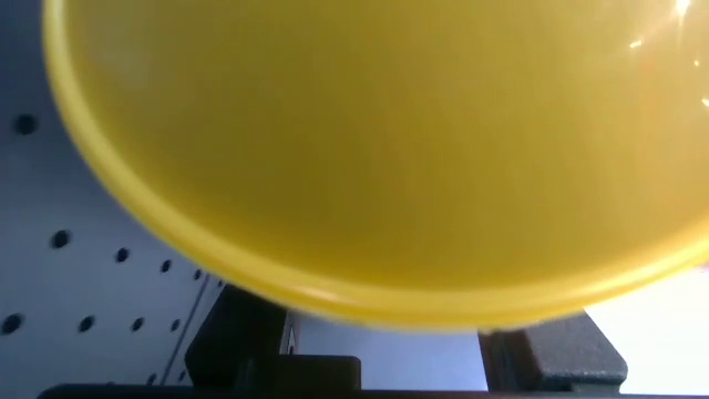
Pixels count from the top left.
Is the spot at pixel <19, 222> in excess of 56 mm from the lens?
Yes.
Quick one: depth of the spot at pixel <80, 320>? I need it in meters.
That's 0.120 m.
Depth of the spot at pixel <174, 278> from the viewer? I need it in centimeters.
Looks like 16.0 cm.
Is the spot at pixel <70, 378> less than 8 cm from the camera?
No.
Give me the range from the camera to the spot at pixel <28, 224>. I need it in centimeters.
9.6 cm or so.
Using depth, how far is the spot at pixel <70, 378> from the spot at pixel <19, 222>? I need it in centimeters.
roughly 6.3 cm
